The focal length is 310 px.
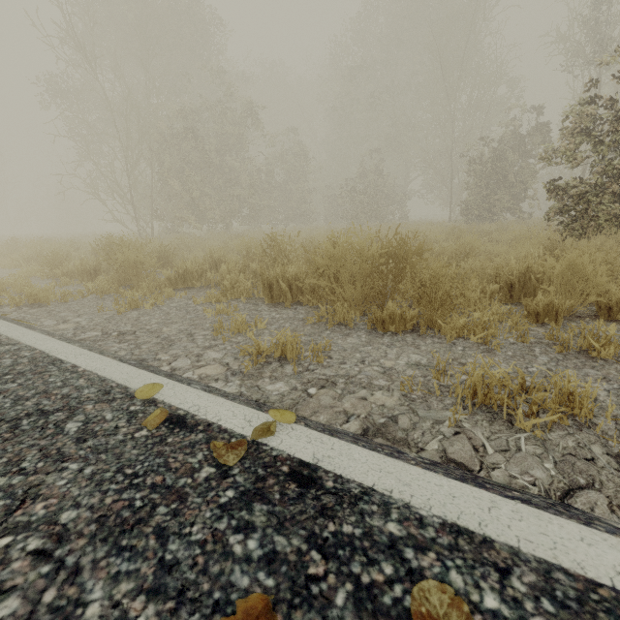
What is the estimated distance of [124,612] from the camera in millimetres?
605

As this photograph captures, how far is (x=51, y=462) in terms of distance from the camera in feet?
3.32

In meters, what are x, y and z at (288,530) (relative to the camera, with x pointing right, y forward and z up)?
(-0.05, 0.77, -0.55)

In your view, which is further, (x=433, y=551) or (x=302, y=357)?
(x=302, y=357)

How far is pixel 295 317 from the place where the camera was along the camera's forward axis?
9.96 feet

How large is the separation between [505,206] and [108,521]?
1680cm

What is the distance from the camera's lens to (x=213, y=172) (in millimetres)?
15422

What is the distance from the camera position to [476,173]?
511 inches

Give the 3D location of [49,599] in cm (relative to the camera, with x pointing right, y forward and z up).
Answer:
(-53, 63, -59)

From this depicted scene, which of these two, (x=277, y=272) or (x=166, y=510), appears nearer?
(x=166, y=510)

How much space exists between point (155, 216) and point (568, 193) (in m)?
14.8

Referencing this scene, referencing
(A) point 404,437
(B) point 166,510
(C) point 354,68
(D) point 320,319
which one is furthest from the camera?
(C) point 354,68

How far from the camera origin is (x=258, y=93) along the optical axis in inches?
1143

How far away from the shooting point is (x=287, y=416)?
49.3 inches

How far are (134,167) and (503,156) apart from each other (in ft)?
51.2

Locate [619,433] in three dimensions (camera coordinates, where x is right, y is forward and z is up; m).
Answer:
(1.31, 1.31, -0.52)

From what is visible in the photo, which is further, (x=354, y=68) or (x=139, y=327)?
(x=354, y=68)

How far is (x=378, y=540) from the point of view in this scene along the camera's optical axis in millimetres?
747

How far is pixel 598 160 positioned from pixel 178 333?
6.66 meters

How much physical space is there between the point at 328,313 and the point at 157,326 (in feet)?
5.32

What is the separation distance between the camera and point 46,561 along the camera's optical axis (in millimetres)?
702

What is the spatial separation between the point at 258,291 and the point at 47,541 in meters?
3.49

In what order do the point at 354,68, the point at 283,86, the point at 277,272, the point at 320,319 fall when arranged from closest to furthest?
the point at 320,319 < the point at 277,272 < the point at 354,68 < the point at 283,86
